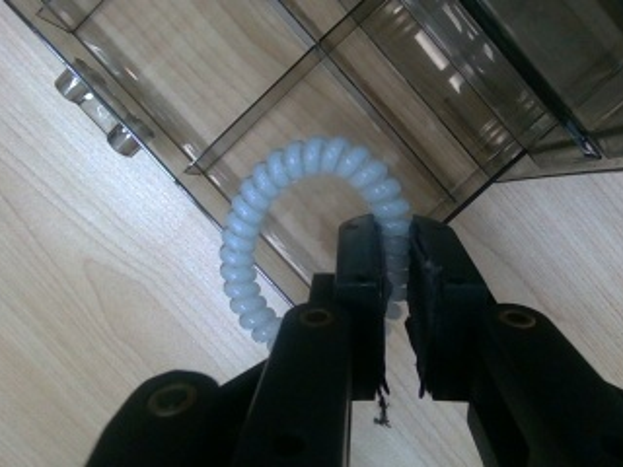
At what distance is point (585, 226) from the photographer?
0.534 ft

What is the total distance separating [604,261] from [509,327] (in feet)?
0.431

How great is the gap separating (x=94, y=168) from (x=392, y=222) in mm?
130

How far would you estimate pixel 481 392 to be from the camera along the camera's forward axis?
7.0 centimetres

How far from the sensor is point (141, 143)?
0.141 metres

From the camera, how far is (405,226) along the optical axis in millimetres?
101

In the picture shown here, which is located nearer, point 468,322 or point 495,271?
point 468,322

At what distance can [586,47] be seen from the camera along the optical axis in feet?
0.246

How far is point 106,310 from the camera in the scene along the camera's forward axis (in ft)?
0.589

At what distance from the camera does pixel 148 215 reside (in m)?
0.174

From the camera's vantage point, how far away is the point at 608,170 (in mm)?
91

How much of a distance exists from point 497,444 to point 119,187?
0.161m

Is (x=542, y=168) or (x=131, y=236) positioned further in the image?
(x=131, y=236)

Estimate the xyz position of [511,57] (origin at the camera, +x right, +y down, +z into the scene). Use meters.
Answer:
(0.047, -0.042, 0.095)

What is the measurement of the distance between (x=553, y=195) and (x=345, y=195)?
3.33 inches

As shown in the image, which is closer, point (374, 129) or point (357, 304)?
point (357, 304)

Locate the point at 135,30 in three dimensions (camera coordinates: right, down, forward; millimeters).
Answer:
(-67, -78, 167)

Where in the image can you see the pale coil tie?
(242, 224)
